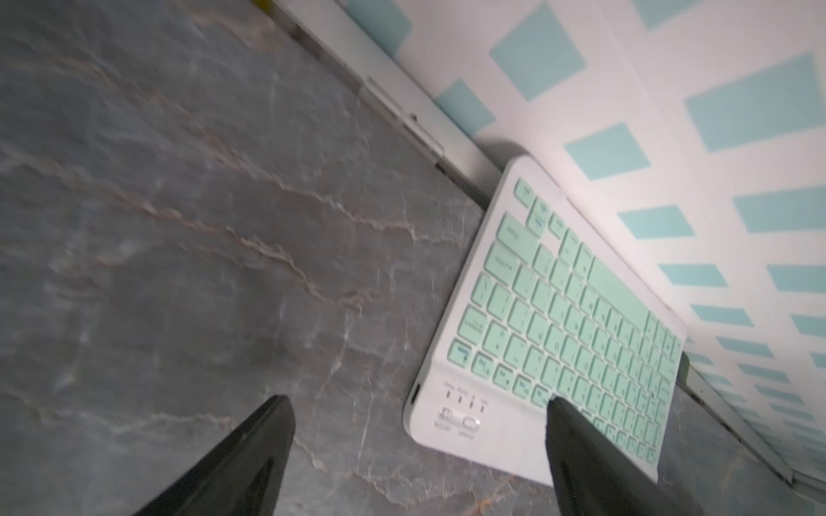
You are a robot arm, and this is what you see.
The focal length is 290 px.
end effector to the mint green keypad located at (555, 332) axial ... 8 cm
end effector lateral offset to the mint green keypad located at (555, 332) ... 9 cm right
